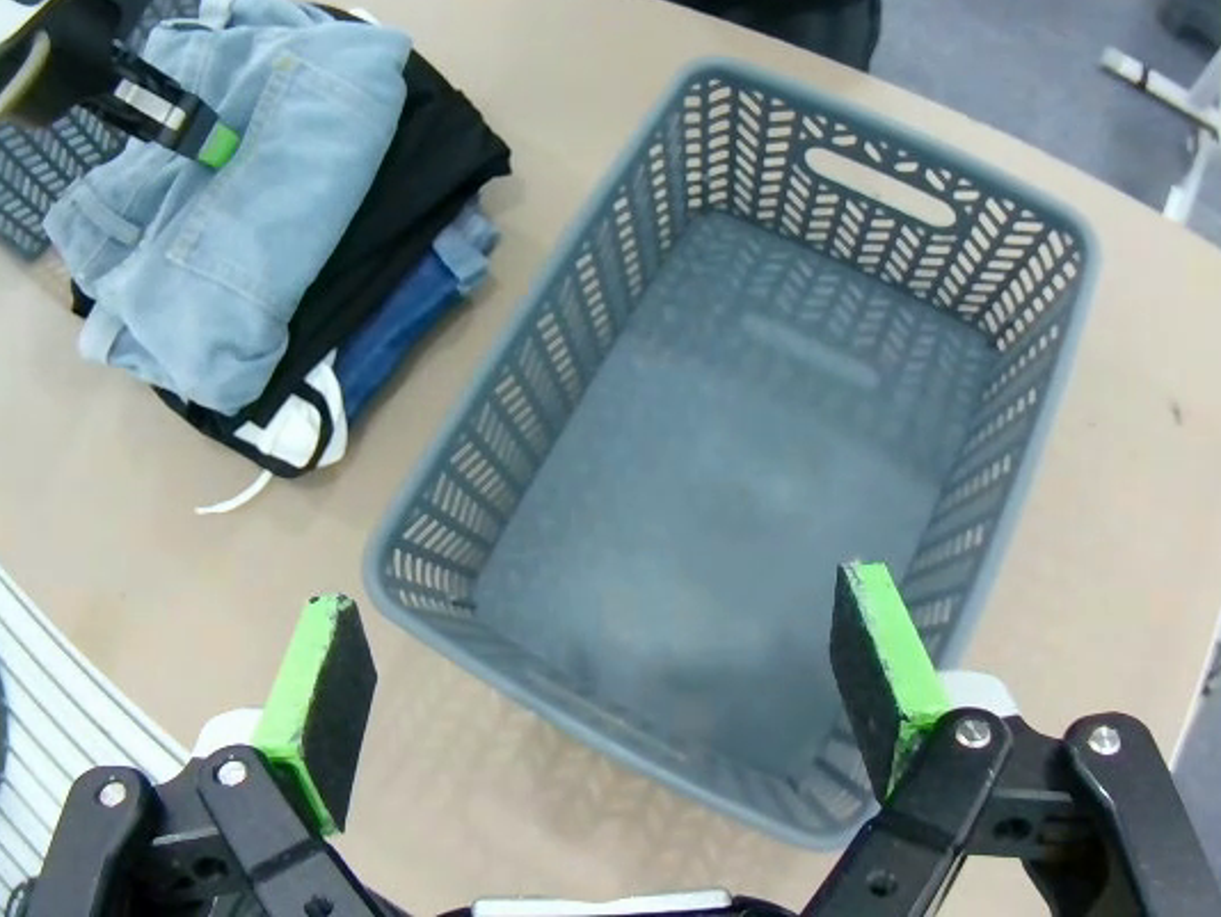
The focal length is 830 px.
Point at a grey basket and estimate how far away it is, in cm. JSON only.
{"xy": [767, 378], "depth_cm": 46.1}
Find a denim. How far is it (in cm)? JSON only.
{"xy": [197, 259], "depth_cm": 38.8}
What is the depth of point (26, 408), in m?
0.48
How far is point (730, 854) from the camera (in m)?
0.37
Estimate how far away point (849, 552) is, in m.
0.42
